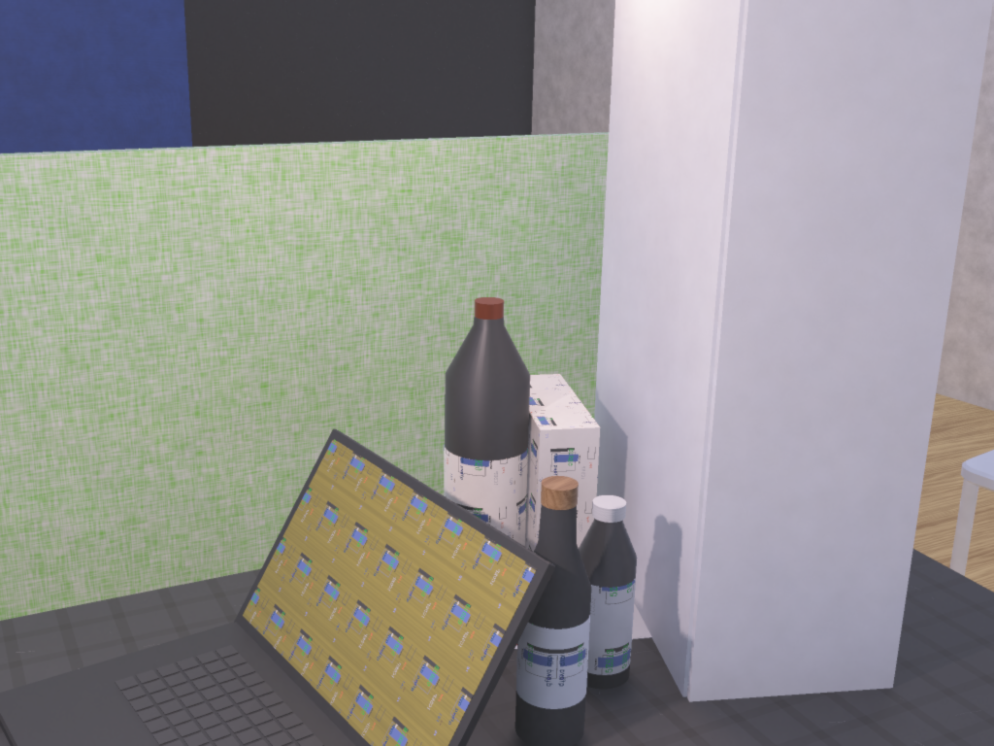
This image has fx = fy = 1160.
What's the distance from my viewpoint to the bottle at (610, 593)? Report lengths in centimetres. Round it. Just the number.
103
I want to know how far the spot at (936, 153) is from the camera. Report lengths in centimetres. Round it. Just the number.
92
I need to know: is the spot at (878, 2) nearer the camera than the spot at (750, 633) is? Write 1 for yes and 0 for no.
1
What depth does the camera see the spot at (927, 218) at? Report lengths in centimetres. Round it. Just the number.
94
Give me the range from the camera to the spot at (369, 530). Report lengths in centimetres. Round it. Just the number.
105
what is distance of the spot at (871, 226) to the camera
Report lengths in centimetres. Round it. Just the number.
93
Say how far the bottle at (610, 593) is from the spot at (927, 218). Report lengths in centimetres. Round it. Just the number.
42
